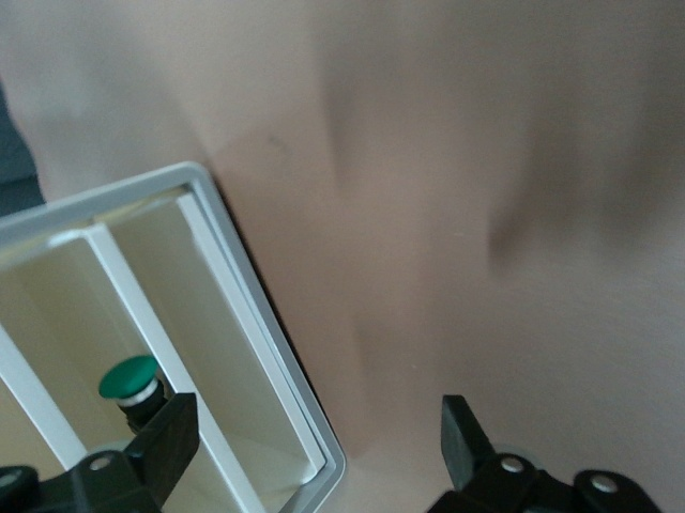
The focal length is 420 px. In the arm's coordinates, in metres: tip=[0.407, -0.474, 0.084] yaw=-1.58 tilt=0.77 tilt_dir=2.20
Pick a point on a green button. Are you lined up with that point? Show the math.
Green button: at (126, 378)
Going straight down, the gripper lands at: (428, 307)
Error right in the picture ≈ -0.162 m
Error up in the picture ≈ -0.066 m
Picture right, in the arm's axes = (cos(yaw), sin(yaw)) = (cos(-1.58), sin(-1.58)) = (-0.009, -1.000)
Picture up, in the arm's axes = (-sin(yaw), cos(yaw)) = (1.000, -0.009)
Move = error right × picture right + error up × picture up = -0.162 × (-0.009, -1.000) + (-0.066) × (1.000, -0.009) = (-0.065, 0.163) m
Goal = tip + move = (0.407, -0.474) + (-0.065, 0.163) = (0.342, -0.311) m
Distance to move = √((-0.065)² + 0.163²) = 0.175 m
Lined up (within 0.02 m)? 0.175 ≥ 0.02, so no
